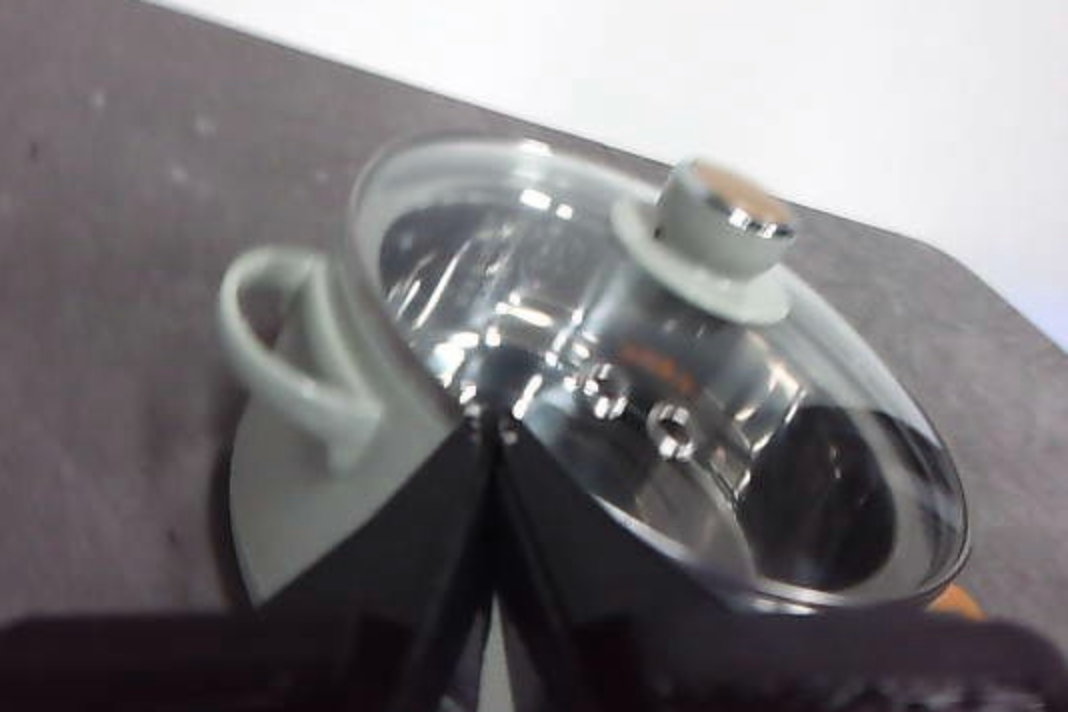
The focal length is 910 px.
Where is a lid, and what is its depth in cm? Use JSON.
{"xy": [599, 305], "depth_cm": 42.2}
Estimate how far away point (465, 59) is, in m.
0.825
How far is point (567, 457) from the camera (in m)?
0.399
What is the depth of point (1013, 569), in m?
0.567
